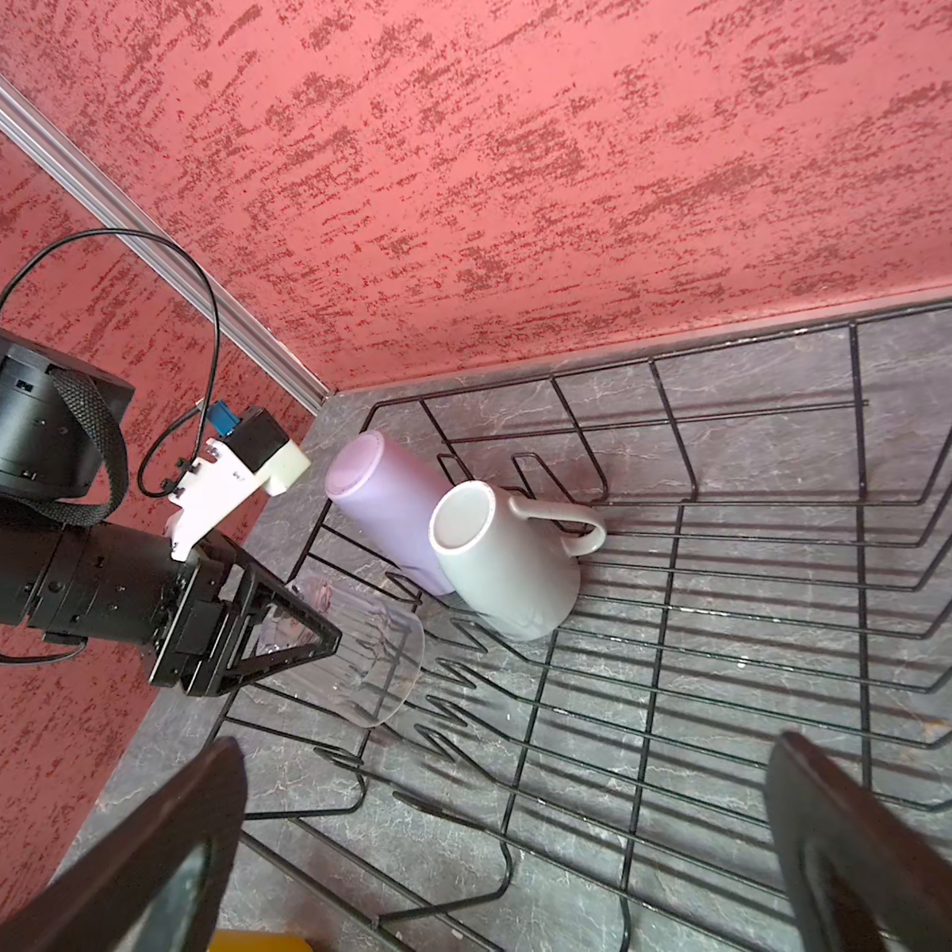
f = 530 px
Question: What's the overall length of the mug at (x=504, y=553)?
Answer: 0.121 m.

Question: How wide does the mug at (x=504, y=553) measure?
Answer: 0.080 m.

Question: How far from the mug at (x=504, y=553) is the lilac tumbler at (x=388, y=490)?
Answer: 0.108 m.

